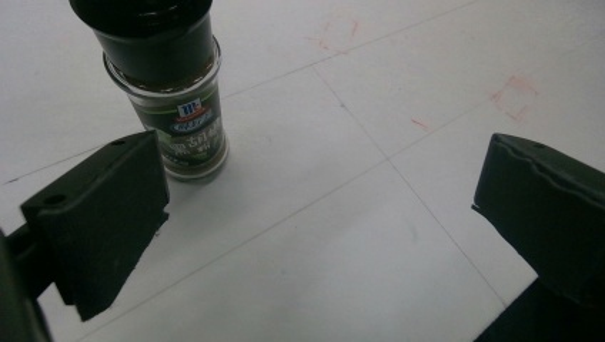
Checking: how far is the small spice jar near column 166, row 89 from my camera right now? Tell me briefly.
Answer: Maybe 0.113 metres.
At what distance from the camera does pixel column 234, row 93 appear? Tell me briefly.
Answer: 0.212 metres or so.
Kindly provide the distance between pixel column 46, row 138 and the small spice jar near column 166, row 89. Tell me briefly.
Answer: approx 0.120 metres
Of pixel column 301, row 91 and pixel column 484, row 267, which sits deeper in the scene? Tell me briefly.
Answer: pixel column 301, row 91
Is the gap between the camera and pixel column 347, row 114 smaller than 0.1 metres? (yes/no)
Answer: no
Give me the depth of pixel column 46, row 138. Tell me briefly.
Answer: I'd say 0.179 metres.
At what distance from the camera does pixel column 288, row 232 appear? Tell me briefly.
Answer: About 0.174 metres from the camera.
